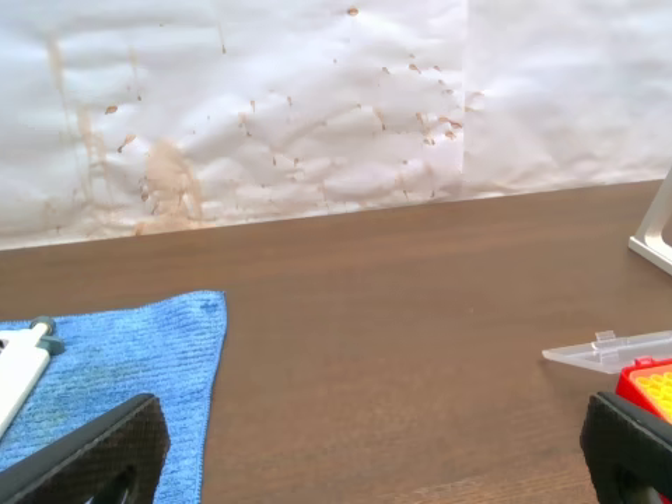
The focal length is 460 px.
range to the white papered wall seen at x=275, y=97 ... 22.2 inches
measured depth of the cloth seen at x=135, y=366 ... 14.8 inches
sensor-to-surface at x=342, y=129 distance ... 23.3 inches
